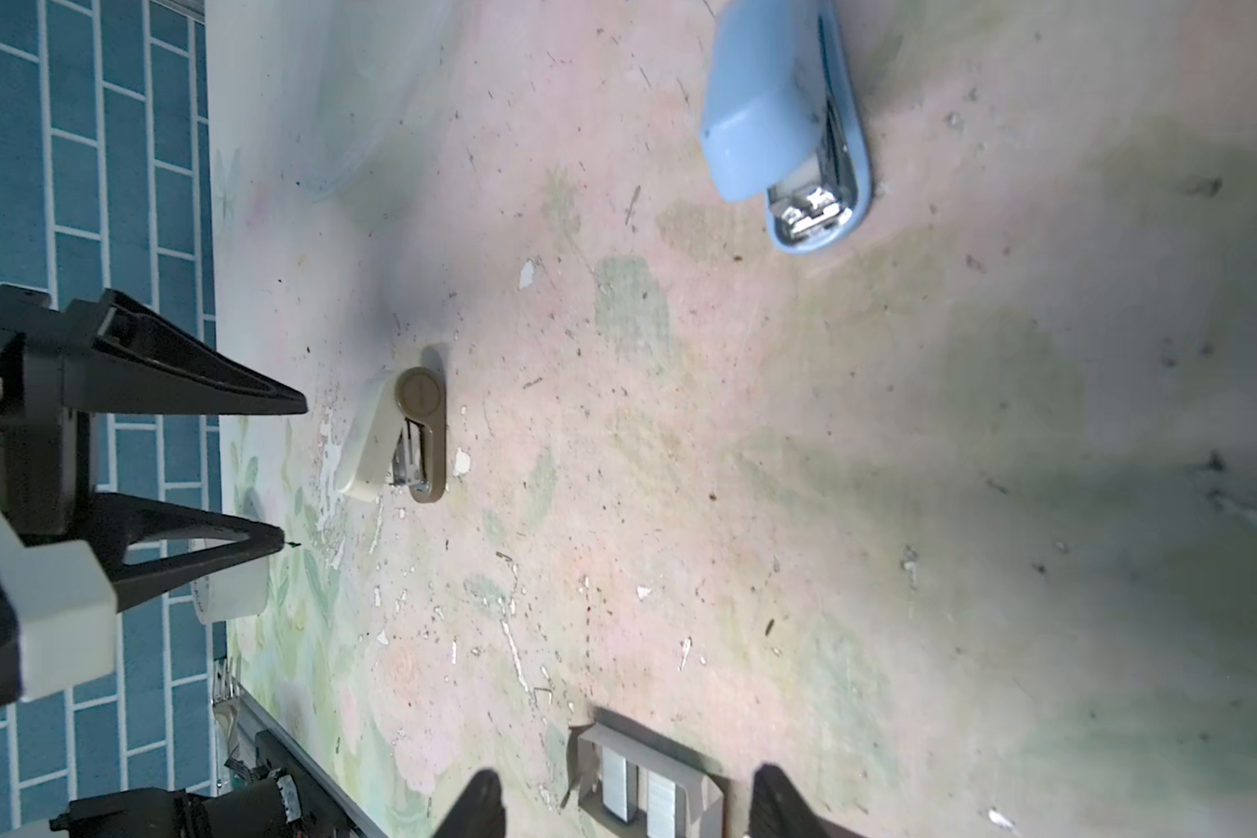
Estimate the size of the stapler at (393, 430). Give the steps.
Actual size ≈ 5.7 cm
Opposite edges: (392, 484), (395, 369)
Apparent size = √((395 − 392)² + (484 − 369)²) = 115 px
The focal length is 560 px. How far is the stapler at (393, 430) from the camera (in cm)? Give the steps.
Depth = focal length × actual size / apparent size = 560 × 5.7 / 115 = 27.8 cm
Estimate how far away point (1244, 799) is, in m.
0.103
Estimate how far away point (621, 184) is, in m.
0.203
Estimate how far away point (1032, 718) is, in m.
0.125
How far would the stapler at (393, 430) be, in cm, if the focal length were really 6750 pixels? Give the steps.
Depth = focal length × actual size / apparent size = 6750 × 5.7 / 115 = 334.6 cm
